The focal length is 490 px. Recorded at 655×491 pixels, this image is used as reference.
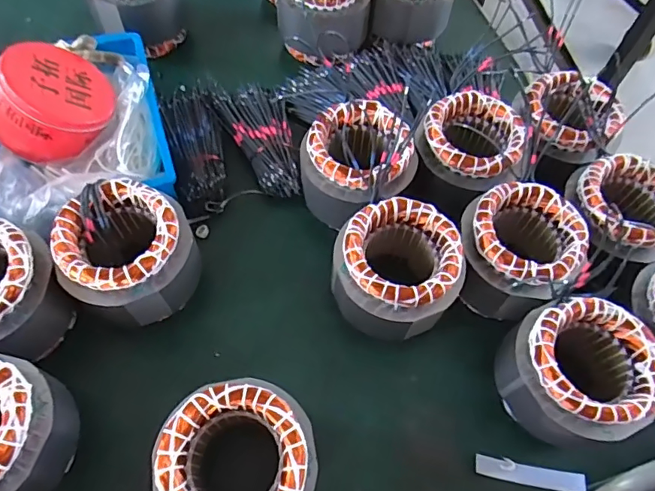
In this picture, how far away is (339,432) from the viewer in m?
0.563

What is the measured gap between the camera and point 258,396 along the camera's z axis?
45.4 cm

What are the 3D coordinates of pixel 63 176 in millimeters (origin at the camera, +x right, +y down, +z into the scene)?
(-325, -85, 598)

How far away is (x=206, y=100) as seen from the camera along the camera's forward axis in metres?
0.752

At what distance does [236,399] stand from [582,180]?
1.605 feet

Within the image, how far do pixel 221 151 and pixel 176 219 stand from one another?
0.199 meters

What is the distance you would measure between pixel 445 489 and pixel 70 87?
0.667 meters

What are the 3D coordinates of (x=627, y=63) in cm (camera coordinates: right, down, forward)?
(91.6, -55.6, 148.3)

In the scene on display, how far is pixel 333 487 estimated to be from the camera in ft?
1.786

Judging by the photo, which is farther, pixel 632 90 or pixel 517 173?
pixel 632 90

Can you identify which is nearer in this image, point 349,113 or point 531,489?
point 531,489

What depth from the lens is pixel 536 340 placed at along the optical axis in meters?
0.506

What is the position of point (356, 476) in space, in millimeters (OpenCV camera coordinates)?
(33, 260, 547)

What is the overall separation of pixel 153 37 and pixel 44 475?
2.143 ft

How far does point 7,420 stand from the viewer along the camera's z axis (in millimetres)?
433

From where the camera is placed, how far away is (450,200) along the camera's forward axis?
64.0 cm

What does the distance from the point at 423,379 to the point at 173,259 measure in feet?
1.089

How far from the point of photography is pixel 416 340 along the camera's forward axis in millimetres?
618

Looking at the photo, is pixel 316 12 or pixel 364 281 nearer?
pixel 364 281

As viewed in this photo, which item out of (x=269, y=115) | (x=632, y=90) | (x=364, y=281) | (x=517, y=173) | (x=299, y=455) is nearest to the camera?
(x=299, y=455)

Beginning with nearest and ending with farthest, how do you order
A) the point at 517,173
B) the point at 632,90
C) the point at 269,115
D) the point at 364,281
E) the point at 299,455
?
the point at 299,455 → the point at 364,281 → the point at 517,173 → the point at 269,115 → the point at 632,90

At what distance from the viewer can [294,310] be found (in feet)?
2.067
